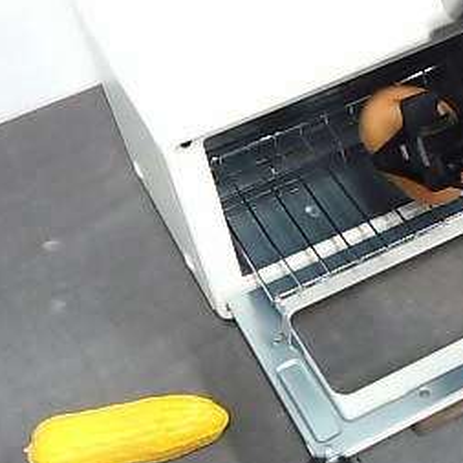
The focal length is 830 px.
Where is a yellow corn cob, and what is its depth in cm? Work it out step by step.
Position in the image: (77, 447)
Edge pixels: (28, 458), (225, 410)
Apparent size = √((225 − 28)² + (458 − 410)²) = 203 px
Actual size ≈ 13.5 cm
Depth = focal length × actual size ÷ apparent size = 830 × 13.5 ÷ 203 = 55.2 cm
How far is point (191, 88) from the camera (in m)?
0.506
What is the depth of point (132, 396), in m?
0.625
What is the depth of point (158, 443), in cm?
56.6
